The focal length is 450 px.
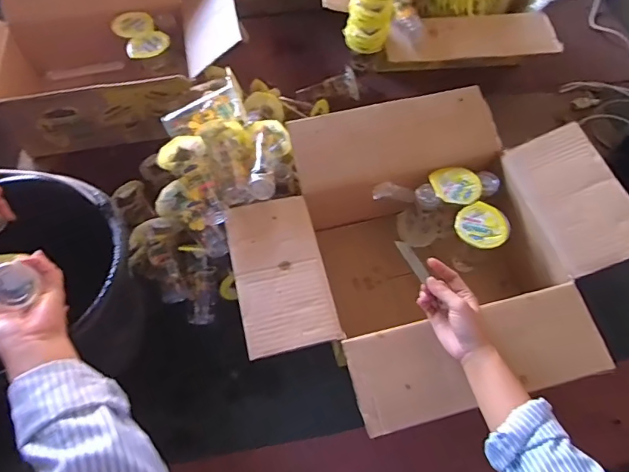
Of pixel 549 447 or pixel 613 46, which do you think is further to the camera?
pixel 613 46

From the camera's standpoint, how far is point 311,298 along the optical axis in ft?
1.991

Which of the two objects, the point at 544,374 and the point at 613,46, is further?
the point at 613,46

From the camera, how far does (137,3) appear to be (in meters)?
0.949

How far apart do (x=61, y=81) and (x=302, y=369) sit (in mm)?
780

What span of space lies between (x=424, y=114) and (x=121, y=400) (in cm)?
61.7

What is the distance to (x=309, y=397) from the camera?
2.269 ft

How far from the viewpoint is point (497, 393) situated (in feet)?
1.653

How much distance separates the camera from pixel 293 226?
0.661 meters

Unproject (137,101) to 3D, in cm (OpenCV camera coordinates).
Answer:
(-31.6, -24.2, 82.2)

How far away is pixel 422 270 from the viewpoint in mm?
570

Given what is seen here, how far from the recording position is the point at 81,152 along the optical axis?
0.913m

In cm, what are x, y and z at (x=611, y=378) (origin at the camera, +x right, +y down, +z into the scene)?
(49.7, 23.8, 74.6)

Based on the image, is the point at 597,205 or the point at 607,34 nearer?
the point at 597,205

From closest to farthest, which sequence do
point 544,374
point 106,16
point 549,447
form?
point 549,447 < point 544,374 < point 106,16

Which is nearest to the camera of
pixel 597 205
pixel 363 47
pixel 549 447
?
pixel 549 447

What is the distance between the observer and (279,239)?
653 millimetres

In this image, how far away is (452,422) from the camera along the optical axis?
652 mm

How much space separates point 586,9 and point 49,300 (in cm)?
125.8

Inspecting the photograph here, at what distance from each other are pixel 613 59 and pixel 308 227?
89.5 cm

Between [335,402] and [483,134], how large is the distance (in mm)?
490

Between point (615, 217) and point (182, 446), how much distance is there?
706 millimetres

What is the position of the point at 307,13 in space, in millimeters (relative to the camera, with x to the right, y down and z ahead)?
(-17, -537, 1096)
